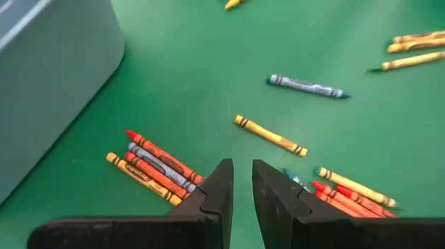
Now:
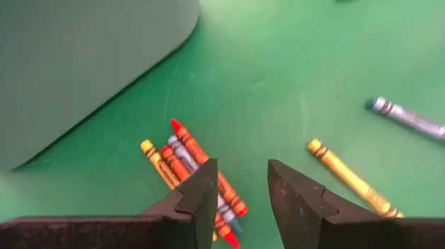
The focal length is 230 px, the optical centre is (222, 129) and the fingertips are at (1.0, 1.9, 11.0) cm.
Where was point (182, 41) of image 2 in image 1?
[117, 66]
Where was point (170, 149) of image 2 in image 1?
[132, 153]
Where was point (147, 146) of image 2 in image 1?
[112, 156]
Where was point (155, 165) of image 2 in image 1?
[123, 169]
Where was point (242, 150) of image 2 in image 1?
[188, 137]
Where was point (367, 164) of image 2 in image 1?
[276, 121]
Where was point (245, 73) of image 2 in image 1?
[174, 79]
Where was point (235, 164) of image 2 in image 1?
[186, 149]
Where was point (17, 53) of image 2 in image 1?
out of view
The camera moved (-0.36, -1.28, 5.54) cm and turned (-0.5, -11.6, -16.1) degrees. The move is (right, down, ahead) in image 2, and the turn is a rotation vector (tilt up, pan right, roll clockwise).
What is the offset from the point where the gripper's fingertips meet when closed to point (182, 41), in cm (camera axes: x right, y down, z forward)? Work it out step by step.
Same point in image 1: (117, 66)
Lens distortion: small
Corrected for the turn = (117, 66) rotated by (0.5, 11.6, 16.1) degrees = (188, 49)
Disparity in y = 49 - 41 = 8 px, too small to triangulate
Depth ≈ 19.7 cm
Right of the camera = (x - centre x) × depth / focal length = (182 - 222) × 19.7 / 230 = -3.4 cm
Down from the camera = (y - centre y) × depth / focal length = (41 - 129) × 19.7 / 230 = -7.5 cm
Offset = (right, down, depth) - fingertips = (-3.4, -7.5, 19.7) - (1.0, 1.9, 11.0) = (-4.4, -9.4, 8.7) cm
If I closed now, would that point be between the fingertips? no
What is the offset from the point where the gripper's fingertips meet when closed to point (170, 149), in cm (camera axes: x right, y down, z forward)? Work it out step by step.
Same point in image 1: (132, 153)
Lens distortion: small
Corrected for the turn = (132, 153) rotated by (0.5, 11.6, 16.1) degrees = (179, 132)
Disparity in y = 132 - 149 = -17 px
Pixels from centre = 132 - 129 = 3 px
Depth = (focal length × move down - pixels from centre × move ahead) / disparity = (230 × (-1.28) - 3 × 5.54) / (-17) = (-294.4 - 16.62) / (-17) = -311.02 / (-17) = 18.3 cm
Right of the camera = (x - centre x) × depth / focal length = (170 - 222) × 18.3 / 230 = -4.1 cm
Down from the camera = (y - centre y) × depth / focal length = (149 - 129) × 18.3 / 230 = 1.6 cm
Offset = (right, down, depth) - fingertips = (-4.1, 1.6, 18.3) - (1.0, 1.9, 11.0) = (-5.1, -0.3, 7.3) cm
If I closed now, would that point be between the fingertips? no
